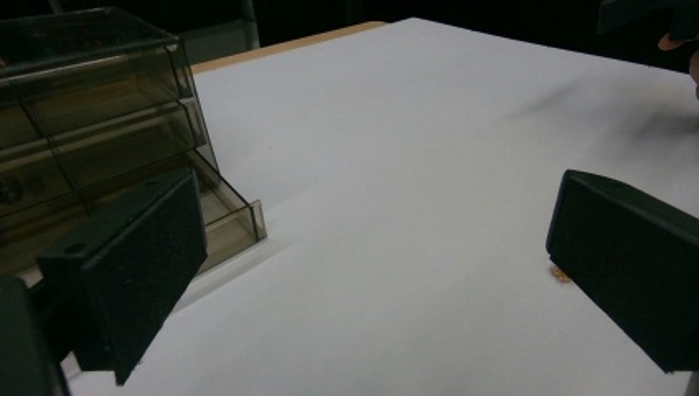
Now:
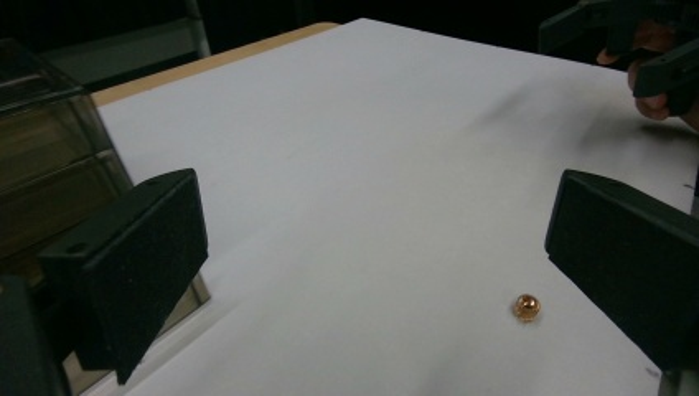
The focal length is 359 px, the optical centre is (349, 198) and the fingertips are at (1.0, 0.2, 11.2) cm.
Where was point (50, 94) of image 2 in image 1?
[150, 41]
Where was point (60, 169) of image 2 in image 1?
[147, 109]
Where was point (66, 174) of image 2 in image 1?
[152, 114]
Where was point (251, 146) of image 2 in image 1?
[304, 119]
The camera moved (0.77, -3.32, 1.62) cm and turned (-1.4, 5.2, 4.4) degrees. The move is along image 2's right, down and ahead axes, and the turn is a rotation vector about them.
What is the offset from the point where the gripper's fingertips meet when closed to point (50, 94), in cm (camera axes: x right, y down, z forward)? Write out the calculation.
In image 1: (150, 41)
Lens distortion: small
Without the rotation = (150, 41) rotated by (1.4, -5.2, -4.4) degrees = (90, 39)
Parallax in y = 39 - 94 = -55 px
Pixels from centre = 39 - 198 = -159 px
Depth = (focal length × move down - pixels from centre × move ahead) / parallax = (359 × (-3.32) - (-159) × 1.62) / (-55) = (-1191.88 - (-257.58)) / (-55) = -934.3 / (-55) = 17.0 cm
Right of the camera ≈ -14.4 cm
Down from the camera ≈ -4.9 cm
From the fingertips = (right, down, depth) - fingertips = (-14.4, -4.9, 17.0) - (1.0, 0.2, 11.2) = (-15.4, -5.1, 5.8) cm
Would the fingertips close on that exact spot? no
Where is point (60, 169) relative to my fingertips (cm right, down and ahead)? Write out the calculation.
In image 1: (147, 109)
Lens distortion: small
Without the rotation = (147, 109) rotated by (1.4, -5.2, -4.4) degrees = (93, 112)
Parallax in y = 112 - 169 = -57 px
Pixels from centre = 112 - 198 = -86 px
Depth = (focal length × move down - pixels from centre × move ahead) / parallax = (359 × (-3.32) - (-86) × 1.62) / (-57) = (-1191.88 - (-139.32)) / (-57) = -1052.56 / (-57) = 18.5 cm
Right of the camera ≈ -15.1 cm
Down from the camera ≈ -1.5 cm
From the fingertips = (right, down, depth) - fingertips = (-15.1, -1.5, 18.5) - (1.0, 0.2, 11.2) = (-16.1, -1.7, 7.3) cm
Would the fingertips close on that exact spot? no
